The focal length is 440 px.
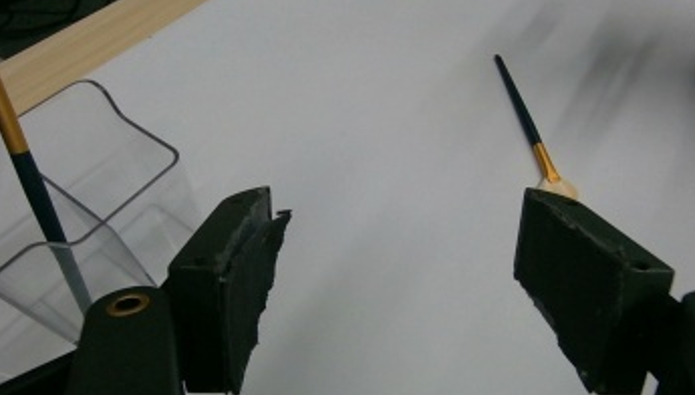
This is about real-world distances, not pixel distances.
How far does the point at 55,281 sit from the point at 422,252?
18.9 centimetres

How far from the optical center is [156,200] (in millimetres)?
196

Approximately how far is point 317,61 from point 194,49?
0.11m

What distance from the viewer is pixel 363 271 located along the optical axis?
0.861 feet

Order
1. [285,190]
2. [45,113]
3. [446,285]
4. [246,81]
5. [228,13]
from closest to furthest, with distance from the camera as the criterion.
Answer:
[45,113], [446,285], [285,190], [246,81], [228,13]

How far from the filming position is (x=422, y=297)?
0.26 m

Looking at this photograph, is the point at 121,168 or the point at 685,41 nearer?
the point at 121,168

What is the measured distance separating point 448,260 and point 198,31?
0.970 feet

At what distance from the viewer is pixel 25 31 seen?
1.37m

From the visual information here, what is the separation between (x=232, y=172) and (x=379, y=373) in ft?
0.53

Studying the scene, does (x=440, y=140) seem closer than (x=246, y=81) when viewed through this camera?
Yes

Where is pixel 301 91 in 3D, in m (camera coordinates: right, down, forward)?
(-0.037, -0.085, 0.349)

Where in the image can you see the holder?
(81, 212)

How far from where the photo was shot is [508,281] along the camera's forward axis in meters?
0.26

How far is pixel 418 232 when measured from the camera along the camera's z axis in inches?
10.99

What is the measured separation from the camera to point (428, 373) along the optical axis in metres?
0.23

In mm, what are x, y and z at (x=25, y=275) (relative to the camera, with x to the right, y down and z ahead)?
(-115, 28, 158)

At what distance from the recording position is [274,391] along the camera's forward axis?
0.22 m
